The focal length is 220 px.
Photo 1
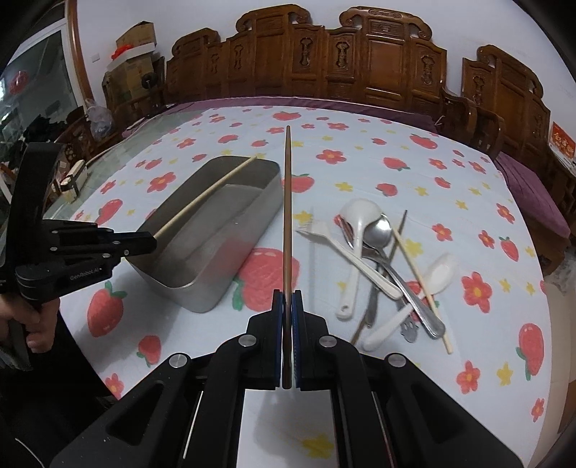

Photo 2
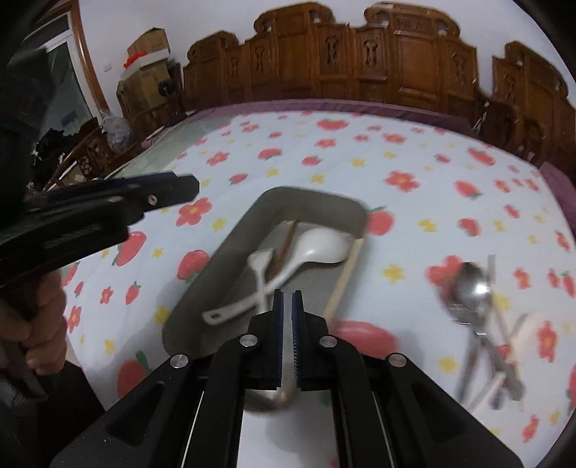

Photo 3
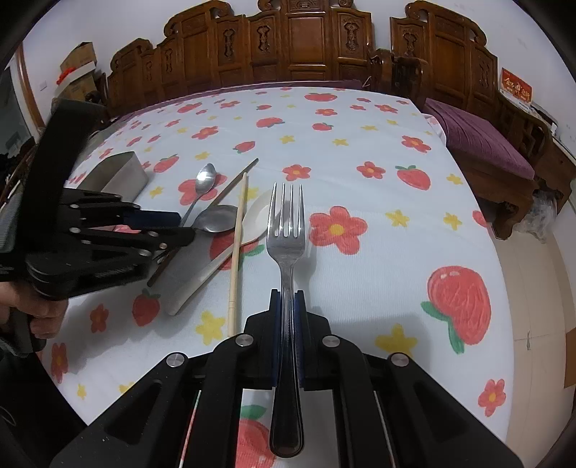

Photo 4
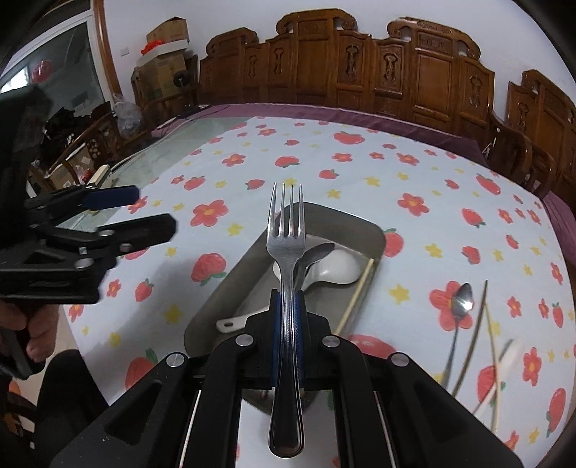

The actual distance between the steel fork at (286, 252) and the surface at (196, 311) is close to 15.5 cm.
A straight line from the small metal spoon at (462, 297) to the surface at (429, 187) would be 24.2 cm long.
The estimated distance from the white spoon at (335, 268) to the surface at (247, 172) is 29.1 cm.
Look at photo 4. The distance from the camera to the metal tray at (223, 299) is 20.4 cm.
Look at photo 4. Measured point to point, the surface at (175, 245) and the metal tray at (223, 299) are 16.1 cm apart.
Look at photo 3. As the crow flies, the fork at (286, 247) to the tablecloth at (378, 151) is 23.0 cm.
